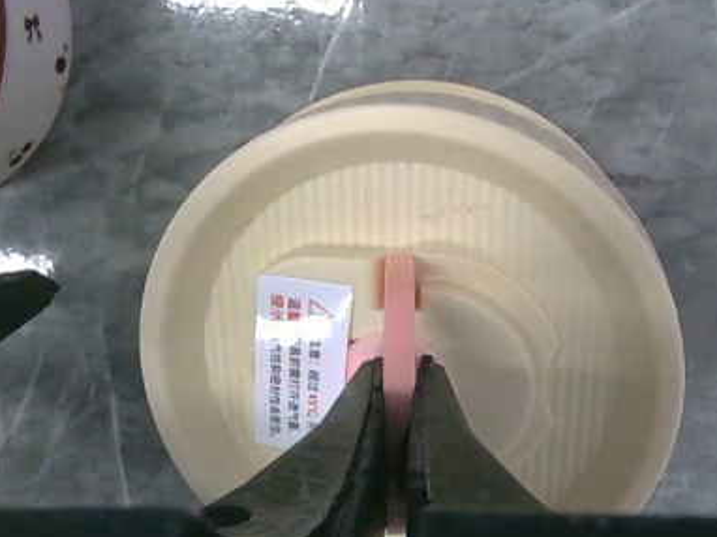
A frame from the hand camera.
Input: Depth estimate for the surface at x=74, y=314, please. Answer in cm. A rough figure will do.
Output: About 25 centimetres
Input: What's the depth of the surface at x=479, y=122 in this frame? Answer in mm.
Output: About 136 millimetres
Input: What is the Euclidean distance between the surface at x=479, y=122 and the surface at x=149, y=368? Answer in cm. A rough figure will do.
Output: About 9 centimetres
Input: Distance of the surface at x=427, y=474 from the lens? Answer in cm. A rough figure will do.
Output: About 9 centimetres
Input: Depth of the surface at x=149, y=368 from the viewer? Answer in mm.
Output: About 166 millimetres
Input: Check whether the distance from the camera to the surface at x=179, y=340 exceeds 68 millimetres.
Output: Yes
